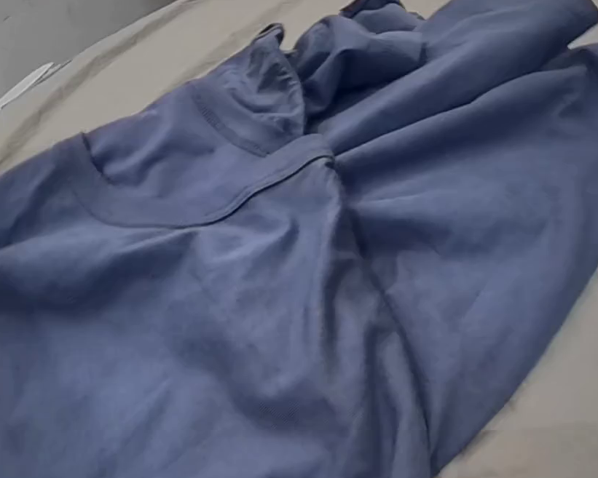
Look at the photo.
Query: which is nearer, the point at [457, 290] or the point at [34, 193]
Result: The point at [457, 290] is closest.
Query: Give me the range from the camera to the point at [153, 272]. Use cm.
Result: The depth is 16.6 centimetres.
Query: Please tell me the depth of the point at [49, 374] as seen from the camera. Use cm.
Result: Somewhere near 15.7 centimetres.
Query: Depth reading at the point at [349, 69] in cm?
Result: 21.9 centimetres.
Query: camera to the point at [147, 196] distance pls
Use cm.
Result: Approximately 19.3 centimetres.
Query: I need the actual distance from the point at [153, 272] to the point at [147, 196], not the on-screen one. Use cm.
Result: The distance is about 4.5 centimetres.
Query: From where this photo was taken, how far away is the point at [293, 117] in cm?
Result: Approximately 20.2 centimetres.
